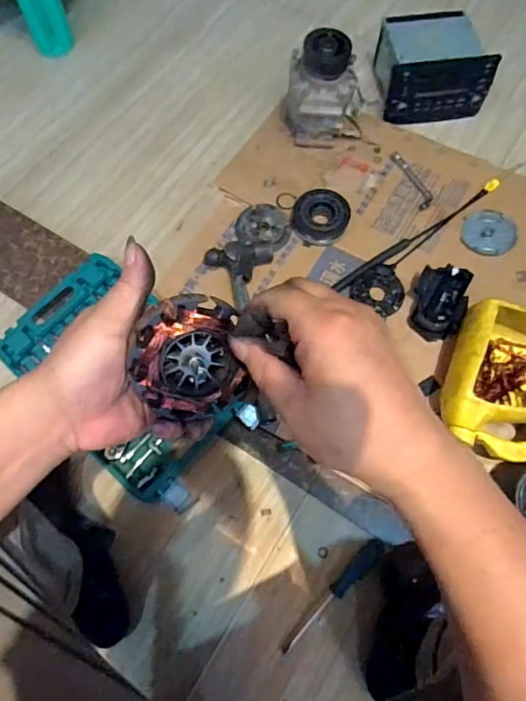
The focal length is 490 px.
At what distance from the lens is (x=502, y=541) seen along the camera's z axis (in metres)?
0.223

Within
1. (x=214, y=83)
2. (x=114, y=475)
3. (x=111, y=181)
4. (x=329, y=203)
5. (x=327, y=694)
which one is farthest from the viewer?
(x=214, y=83)

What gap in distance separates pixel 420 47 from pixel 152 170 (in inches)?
23.13

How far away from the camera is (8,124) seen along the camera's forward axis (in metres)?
1.076

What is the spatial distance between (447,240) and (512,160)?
26.4 centimetres

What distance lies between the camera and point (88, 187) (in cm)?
100.5

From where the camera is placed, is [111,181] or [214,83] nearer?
[111,181]

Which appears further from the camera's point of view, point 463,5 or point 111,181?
point 463,5

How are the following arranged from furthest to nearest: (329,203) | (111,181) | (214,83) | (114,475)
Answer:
(214,83), (111,181), (329,203), (114,475)

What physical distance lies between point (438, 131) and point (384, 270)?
39.6 cm

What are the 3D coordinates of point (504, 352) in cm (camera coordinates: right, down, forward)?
(40.0, 0.4, 80.8)

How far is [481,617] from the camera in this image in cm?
21.9

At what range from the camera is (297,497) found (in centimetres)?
75.8

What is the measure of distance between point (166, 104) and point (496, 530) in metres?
1.136

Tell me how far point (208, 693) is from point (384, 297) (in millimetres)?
665

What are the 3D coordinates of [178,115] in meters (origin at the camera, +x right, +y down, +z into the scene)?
(-0.189, -0.525, 1.092)

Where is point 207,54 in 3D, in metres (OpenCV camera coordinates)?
(-0.134, -0.720, 1.184)

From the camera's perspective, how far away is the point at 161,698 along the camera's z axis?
0.655 metres

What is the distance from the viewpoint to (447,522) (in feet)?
0.736

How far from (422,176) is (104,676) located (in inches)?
38.24

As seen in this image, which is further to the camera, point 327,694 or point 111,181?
point 111,181

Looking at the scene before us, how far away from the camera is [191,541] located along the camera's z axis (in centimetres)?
73.7

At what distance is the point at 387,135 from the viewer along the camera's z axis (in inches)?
40.68
